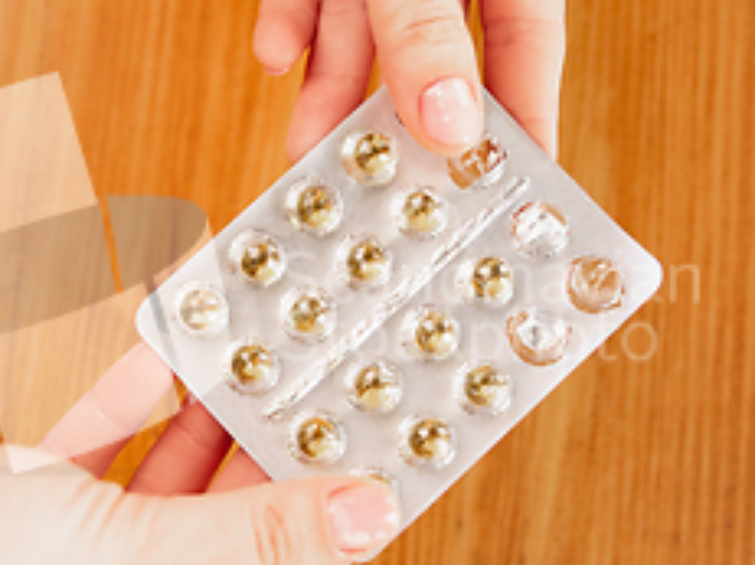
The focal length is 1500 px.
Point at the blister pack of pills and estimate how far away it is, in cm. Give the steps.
Pixel: (393, 305)
Endpoints: (178, 370), (629, 240)
Span in the image = sqrt((629 - 178)^2 + (370 - 240)^2) = 469 px
Real span: about 10.3 cm
Distance = focal length * real span / span in the image = 1500 * 10.3 / 469 = 32.9 cm
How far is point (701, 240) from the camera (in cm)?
39.0
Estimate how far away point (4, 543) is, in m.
0.283
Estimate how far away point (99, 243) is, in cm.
38.5
